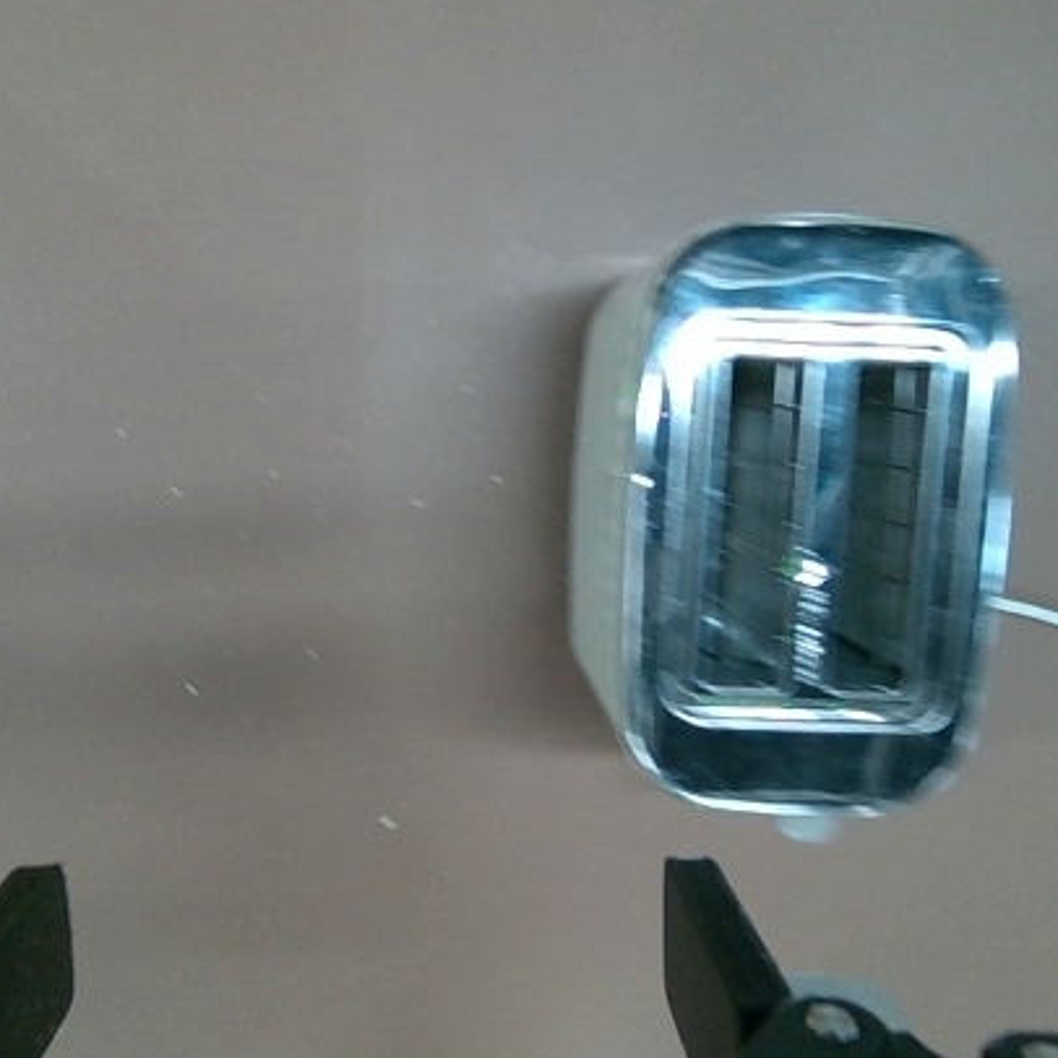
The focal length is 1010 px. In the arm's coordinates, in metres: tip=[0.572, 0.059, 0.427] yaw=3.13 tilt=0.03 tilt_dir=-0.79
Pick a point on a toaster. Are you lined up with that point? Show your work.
Toaster: pixel (806, 548)
Where the gripper would land: (423, 543)
Offset right in the picture ≈ 0.161 m
Offset up in the picture ≈ 0.019 m
Picture right, in the arm's axes = (cos(yaw), sin(yaw)) = (cos(3.13), sin(3.13)) = (-1.000, 0.012)
Picture up, in the arm's axes = (-sin(yaw), cos(yaw)) = (-0.012, -1.000)
Move = offset right × picture right + offset up × picture up = 0.161 × (-1.000, 0.012) + 0.019 × (-0.012, -1.000) = (-0.161, -0.017) m
Goal = tip + move = (0.572, 0.059) + (-0.161, -0.017) = (0.411, 0.042) m
Distance to move = √((-0.161)² + (-0.017)²) = 0.162 m
Lined up (within 0.02 m)? 0.162 ≥ 0.02, so no
